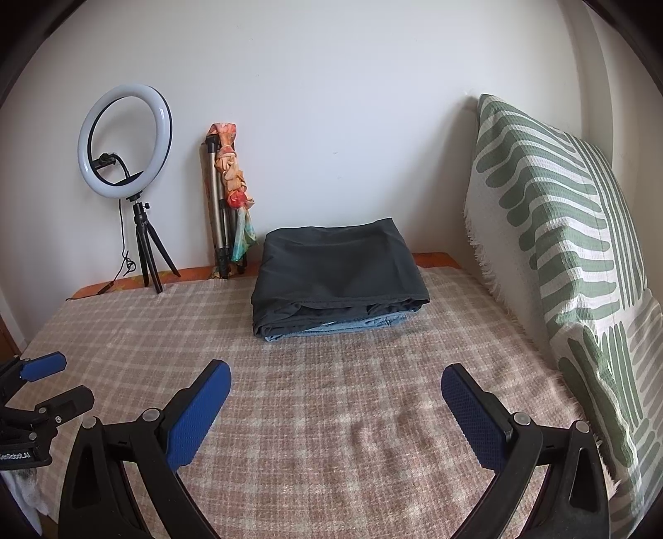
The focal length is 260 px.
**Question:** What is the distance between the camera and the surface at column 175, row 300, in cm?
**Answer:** Its depth is about 44.4 cm.

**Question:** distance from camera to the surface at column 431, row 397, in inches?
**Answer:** Close to 10.4 in.

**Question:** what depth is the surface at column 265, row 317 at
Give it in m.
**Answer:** Its depth is about 0.304 m.

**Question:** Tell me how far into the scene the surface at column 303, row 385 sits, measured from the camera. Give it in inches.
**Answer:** Roughly 11.3 in.

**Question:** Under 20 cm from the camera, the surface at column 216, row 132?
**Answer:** No.

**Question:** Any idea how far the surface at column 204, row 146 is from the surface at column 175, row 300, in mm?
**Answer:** Close to 325 mm.

